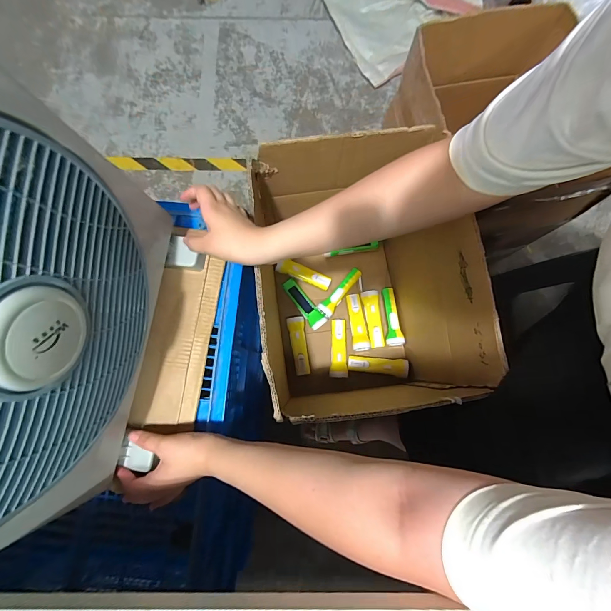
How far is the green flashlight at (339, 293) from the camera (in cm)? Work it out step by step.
Edge pixels: (361, 272), (322, 313)
True span ≈ 16.5 cm
Span in pixels = √((361 - 322)² + (313 - 272)²) = 57 px
Focal length ≈ 330 px
Distance = focal length × true span / span in pixels = 330 × 16.5 / 57 = 95.5 cm
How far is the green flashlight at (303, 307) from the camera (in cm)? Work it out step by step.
Edge pixels: (284, 281), (321, 326)
True span ≈ 16.9 cm
Span in pixels = √((321 - 284)² + (326 - 281)²) = 58 px
Distance = focal length × true span / span in pixels = 330 × 16.9 / 58 = 96.2 cm
